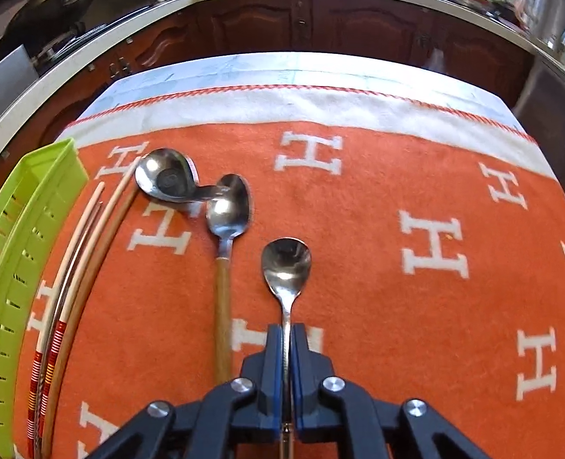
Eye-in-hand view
What is the depth value of pixel x=250, y=339? Roughly is fine.
12 centimetres

I'd like the distance from the camera to pixel x=329, y=199. Roughly is fine.
17 centimetres

how far away is pixel x=492, y=333 from the camera in this shot
Roughly is fine.
11 centimetres

Roughly how far is pixel x=414, y=177 from pixel x=383, y=426 in the actual scene? Roughly is fine.
17 centimetres

Depth-wise, which is further back, pixel x=414, y=177 or pixel x=383, y=426?
pixel x=414, y=177

What's the z-distance of pixel x=265, y=168 from the camera? Roughly is fine.
19 centimetres

Can you tell how far pixel x=80, y=198 is from the camera? Roughly is fine.
20 centimetres

